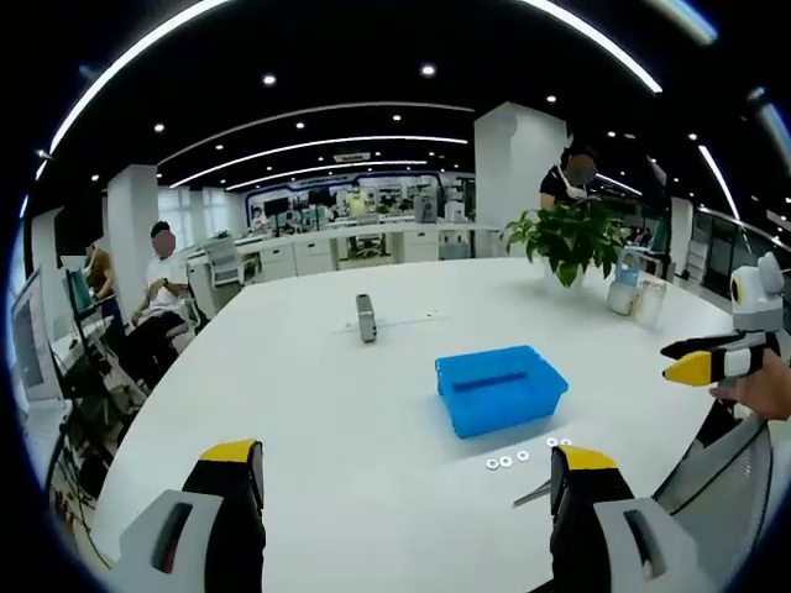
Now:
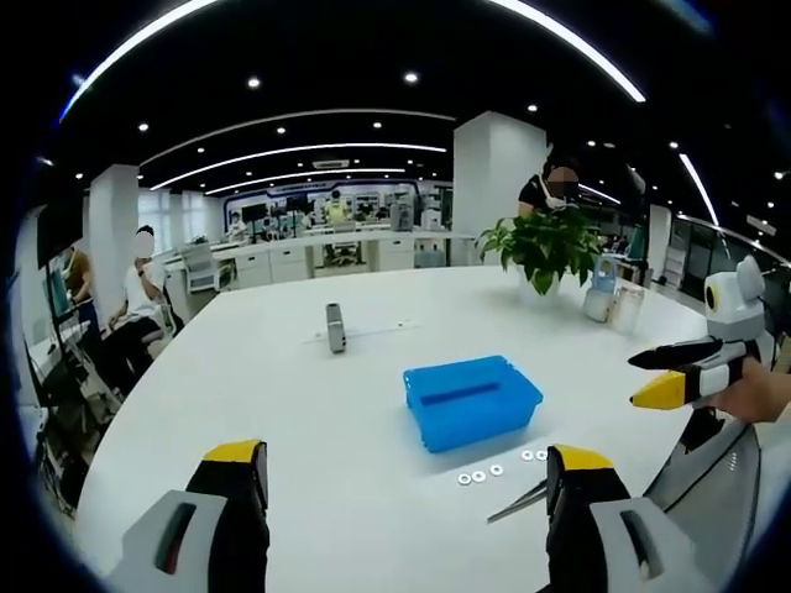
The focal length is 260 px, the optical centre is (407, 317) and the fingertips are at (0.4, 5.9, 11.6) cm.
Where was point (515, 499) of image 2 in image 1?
[540, 484]
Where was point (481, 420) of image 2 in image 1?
[509, 407]
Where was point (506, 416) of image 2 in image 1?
[533, 404]
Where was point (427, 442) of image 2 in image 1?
[456, 428]
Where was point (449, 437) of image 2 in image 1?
[478, 423]
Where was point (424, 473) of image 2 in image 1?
[452, 459]
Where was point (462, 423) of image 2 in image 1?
[492, 409]
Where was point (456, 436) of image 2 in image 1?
[485, 422]
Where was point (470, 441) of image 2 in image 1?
[498, 427]
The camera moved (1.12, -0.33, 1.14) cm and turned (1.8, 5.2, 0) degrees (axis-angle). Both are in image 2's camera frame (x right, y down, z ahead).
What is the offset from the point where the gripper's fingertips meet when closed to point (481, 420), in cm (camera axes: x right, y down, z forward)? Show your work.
Same point in image 1: (509, 407)
Lens distortion: small
Without the rotation = (509, 407) rotated by (-1.8, -5.2, 0) degrees = (484, 413)
Shift in y = 413 − 420 = -7 px, too small to triangulate
Estimated depth ≈ 28.7 cm
Right of the camera ≈ 8.9 cm
Down from the camera ≈ 12.4 cm
From the fingertips = (right, down, depth) − fingertips = (8.9, 12.4, 28.7) − (0.4, 5.9, 11.6) = (8.5, 6.5, 17.1) cm
Would closing now pinch that exact spot? no
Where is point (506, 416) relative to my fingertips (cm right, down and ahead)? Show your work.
Same point in image 1: (533, 404)
Lens distortion: too large to triangulate
Estimated depth ≈ 29.9 cm
Right of the camera ≈ 12.6 cm
Down from the camera ≈ 12.8 cm
From the fingertips = (right, down, depth) − fingertips = (12.6, 12.8, 29.9) − (0.4, 5.9, 11.6) = (12.2, 6.9, 18.3) cm
Would closing now pinch that exact spot? no
